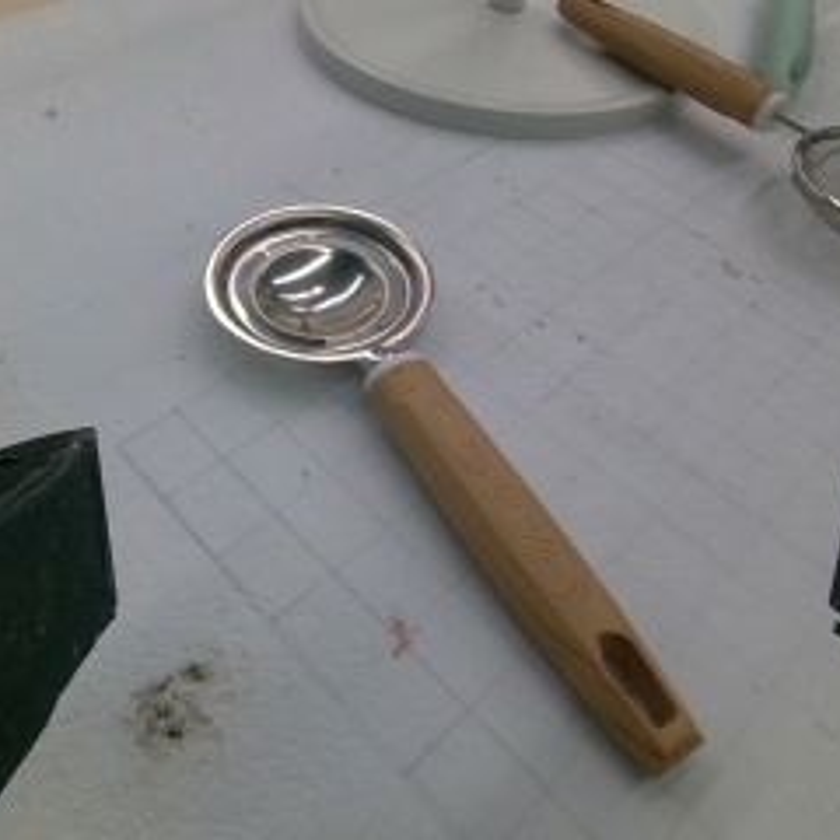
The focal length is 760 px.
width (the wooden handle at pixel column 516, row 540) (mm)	21
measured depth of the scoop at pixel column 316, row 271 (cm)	24.8
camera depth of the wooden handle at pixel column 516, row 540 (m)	0.185
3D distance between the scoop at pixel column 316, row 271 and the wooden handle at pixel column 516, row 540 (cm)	11.5
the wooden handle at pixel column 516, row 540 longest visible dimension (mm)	121
